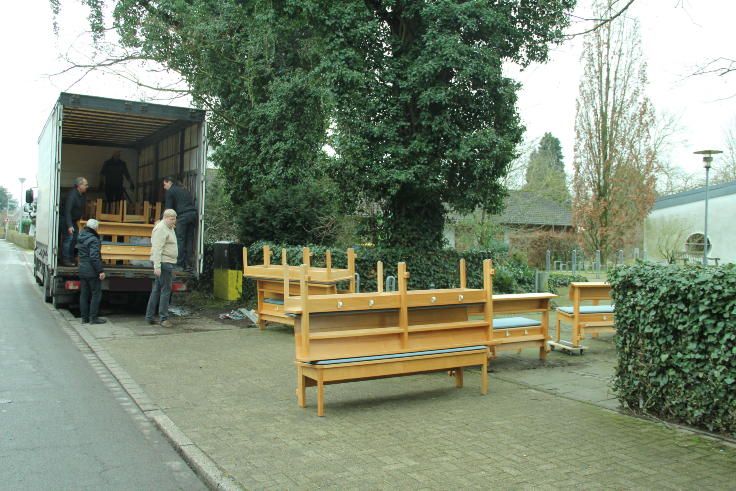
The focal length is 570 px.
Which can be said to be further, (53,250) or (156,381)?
(53,250)

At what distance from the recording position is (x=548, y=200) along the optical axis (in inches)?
1406

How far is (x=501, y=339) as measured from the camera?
23.8ft

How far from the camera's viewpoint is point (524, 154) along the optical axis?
2075cm

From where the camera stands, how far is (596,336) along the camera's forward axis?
9750 millimetres

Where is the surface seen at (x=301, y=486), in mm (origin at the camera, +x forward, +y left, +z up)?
(3590, 418, -1515)

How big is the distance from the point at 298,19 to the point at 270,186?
16.8 feet

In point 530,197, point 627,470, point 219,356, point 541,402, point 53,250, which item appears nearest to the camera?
point 627,470

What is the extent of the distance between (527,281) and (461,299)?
12189 mm

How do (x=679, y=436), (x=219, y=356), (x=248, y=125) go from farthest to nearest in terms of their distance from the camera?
(x=248, y=125) → (x=219, y=356) → (x=679, y=436)

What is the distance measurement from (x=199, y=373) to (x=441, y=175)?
800 cm

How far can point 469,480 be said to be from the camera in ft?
12.2

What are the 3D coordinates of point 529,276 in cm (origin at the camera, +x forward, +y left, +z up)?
(1775, -503, -98)

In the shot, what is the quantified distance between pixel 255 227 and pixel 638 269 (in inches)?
427

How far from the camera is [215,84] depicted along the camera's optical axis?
17828 millimetres

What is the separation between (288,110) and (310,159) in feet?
5.09

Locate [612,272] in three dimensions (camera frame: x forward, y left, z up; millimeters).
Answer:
(5574, -2395, -265)

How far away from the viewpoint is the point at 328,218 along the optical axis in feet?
49.7

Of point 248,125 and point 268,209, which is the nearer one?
point 268,209

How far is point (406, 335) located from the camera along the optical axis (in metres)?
5.68

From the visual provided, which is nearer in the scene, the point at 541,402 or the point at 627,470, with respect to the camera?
the point at 627,470

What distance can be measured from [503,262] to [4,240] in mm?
68496

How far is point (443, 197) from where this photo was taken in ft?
45.3
